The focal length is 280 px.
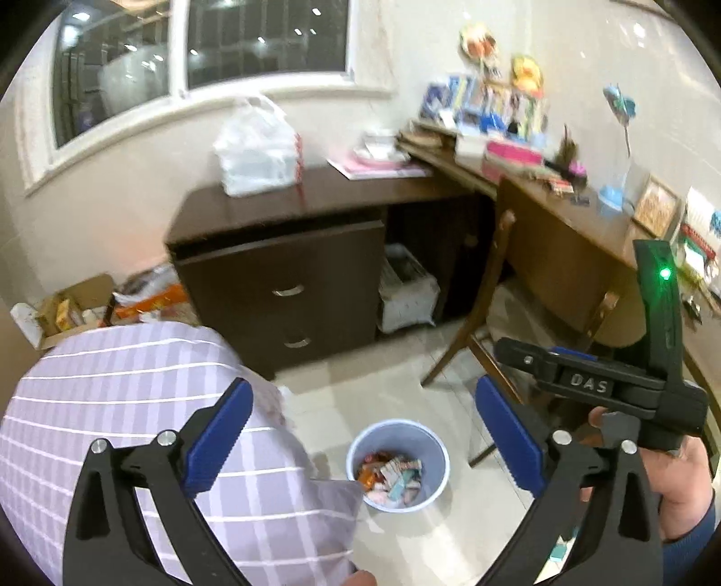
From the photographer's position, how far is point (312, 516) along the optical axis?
0.153 metres

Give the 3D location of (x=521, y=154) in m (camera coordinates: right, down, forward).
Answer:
(0.554, -0.514, 0.756)

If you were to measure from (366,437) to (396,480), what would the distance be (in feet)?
0.632

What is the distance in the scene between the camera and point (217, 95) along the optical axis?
2.132ft

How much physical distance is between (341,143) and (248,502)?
107.7cm

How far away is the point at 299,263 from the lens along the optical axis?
70.4 centimetres

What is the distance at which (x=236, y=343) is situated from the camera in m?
0.819

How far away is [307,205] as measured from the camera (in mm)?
662

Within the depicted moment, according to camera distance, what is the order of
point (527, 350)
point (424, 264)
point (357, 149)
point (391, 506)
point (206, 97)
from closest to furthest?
point (527, 350) < point (391, 506) < point (206, 97) < point (357, 149) < point (424, 264)

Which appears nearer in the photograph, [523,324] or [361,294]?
[523,324]

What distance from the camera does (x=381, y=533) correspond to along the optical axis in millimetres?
608

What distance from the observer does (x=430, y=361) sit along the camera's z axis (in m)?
1.088

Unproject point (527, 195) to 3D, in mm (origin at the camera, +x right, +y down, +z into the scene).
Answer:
(301, -193, 415)

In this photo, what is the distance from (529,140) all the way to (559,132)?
18.9cm

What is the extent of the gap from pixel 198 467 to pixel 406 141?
1.058m

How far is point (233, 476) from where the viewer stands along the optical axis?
6.61 inches
